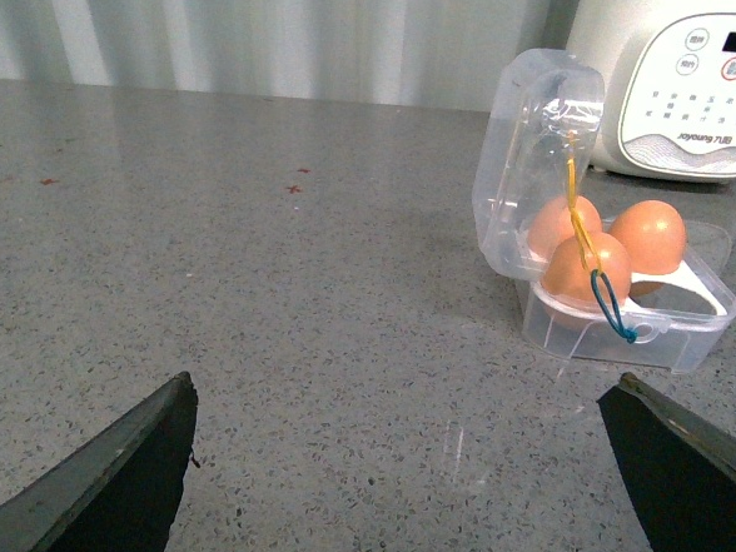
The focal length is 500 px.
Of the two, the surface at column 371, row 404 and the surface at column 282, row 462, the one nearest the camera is the surface at column 282, row 462.
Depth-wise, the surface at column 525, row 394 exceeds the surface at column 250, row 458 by 4.2 cm.
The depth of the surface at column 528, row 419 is 22.6 cm.
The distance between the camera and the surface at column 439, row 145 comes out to 57.4 cm.
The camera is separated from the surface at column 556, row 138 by 22.2 cm.
